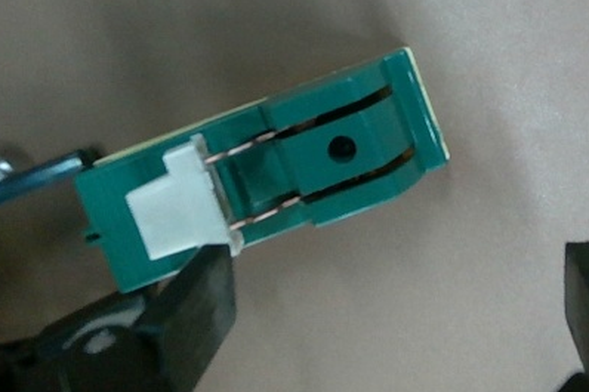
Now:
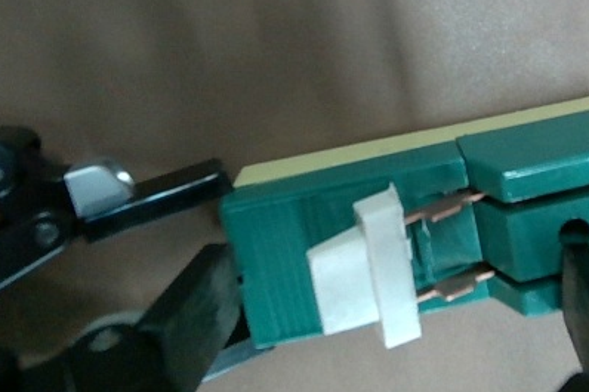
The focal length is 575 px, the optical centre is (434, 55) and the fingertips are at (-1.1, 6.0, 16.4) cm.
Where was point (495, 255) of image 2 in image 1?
[291, 180]
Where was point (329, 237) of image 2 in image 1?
[145, 183]
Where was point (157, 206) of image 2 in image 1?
[27, 184]
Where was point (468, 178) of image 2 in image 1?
[264, 121]
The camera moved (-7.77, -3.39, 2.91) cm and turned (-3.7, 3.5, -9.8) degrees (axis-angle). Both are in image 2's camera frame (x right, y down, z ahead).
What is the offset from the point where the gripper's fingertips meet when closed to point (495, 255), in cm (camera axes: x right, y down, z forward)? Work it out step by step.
In image 1: (291, 180)
Lens distortion: small
Without the rotation = (291, 180) rotated by (3.7, -3.5, 9.8) degrees = (239, 114)
Disparity in x = 239 - 495 = -256 px
Pixels from centre = 239 - 434 = -195 px
Depth = (focal length × move right - pixels from centre × move ahead) / disparity = (575 × (-7.77) - (-195) × 2.91) / (-256) = (-4467.75 - (-567.45)) / (-256) = -3900.3 / (-256) = 15.2 cm
Right of the camera = (x - centre x) × depth / focal length = (495 - 434) × 15.2 / 575 = 1.6 cm
Down from the camera = (y - centre y) × depth / focal length = (255 - 55) × 15.2 / 575 = 5.3 cm
From the fingertips = (right, down, depth) - fingertips = (1.6, 5.3, 15.2) - (-1.1, 6.0, 16.4) = (2.7, -0.7, -1.2) cm
Is that point where the fingertips would close? maybe
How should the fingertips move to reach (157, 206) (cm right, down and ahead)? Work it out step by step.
In image 1: (27, 184)
Lens distortion: small
Without the rotation = (27, 184) rotated by (3.7, -3.5, 9.8) degrees = (-38, 74)
Disparity in x = -38 - 157 = -195 px
Pixels from centre = -38 - 434 = -472 px
Depth = (focal length × move right - pixels from centre × move ahead) / disparity = (575 × (-7.77) - (-472) × 2.91) / (-195) = (-4467.75 - (-1373.52)) / (-195) = -3094.23 / (-195) = 15.9 cm
Right of the camera = (x - centre x) × depth / focal length = (157 - 434) × 15.9 / 575 = -7.7 cm
Down from the camera = (y - centre y) × depth / focal length = (206 - 55) × 15.9 / 575 = 4.2 cm
From the fingertips = (right, down, depth) - fingertips = (-7.7, 4.2, 15.9) - (-1.1, 6.0, 16.4) = (-6.6, -1.8, -0.5) cm
Is that point where the fingertips would close? no
